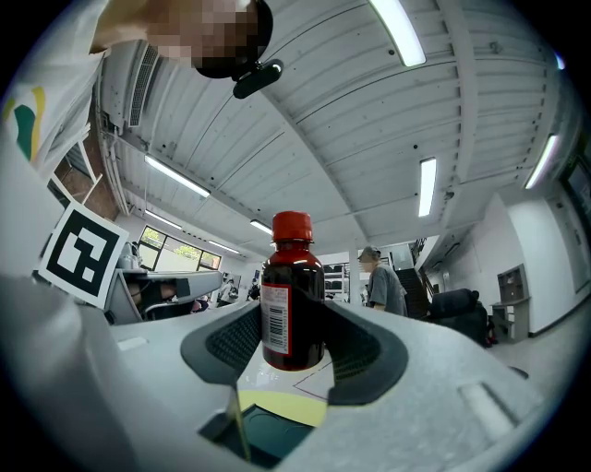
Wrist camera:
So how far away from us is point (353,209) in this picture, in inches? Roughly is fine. Somewhere near 100 in.
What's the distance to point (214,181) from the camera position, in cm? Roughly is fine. That's 221 cm.
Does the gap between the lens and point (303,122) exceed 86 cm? Yes
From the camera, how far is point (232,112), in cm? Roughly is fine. About 120 cm.
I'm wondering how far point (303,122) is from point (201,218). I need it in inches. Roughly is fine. That's roughly 137 in.
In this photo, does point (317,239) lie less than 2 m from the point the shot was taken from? No
